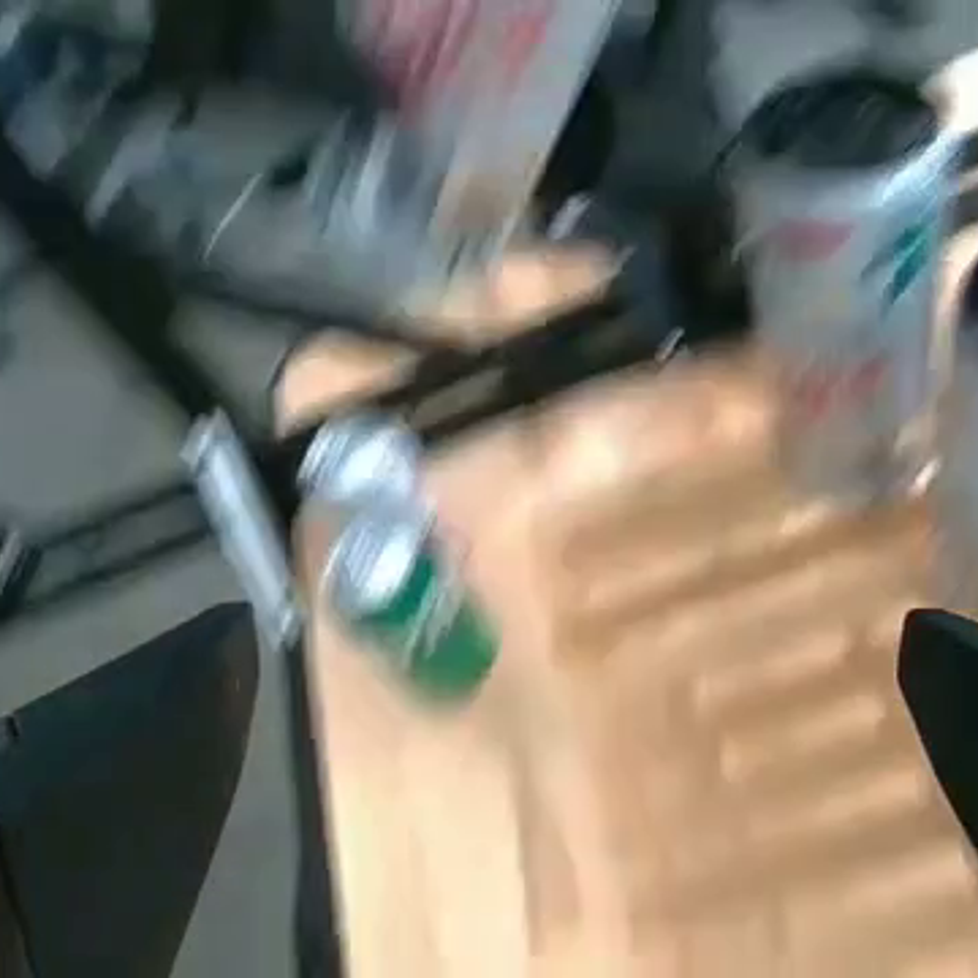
Depth reading at the white can @ (843, 150)? Roughly is fine.
Answer:
The depth is 9 inches.
how far to the green Sprite can @ (389, 582) from the fingertips
Roughly is fine.
Answer:
roughly 14 inches
Estimate how far the white can @ (843, 150) sits to the left or right of the gripper tips. Roughly is fine.
Answer:
Roughly 3 inches to the right.
wrist cam: the white can @ (843, 150) above or below the jaws' center line, how far
Roughly is fine.
Answer:
Target offset 2 inches up.
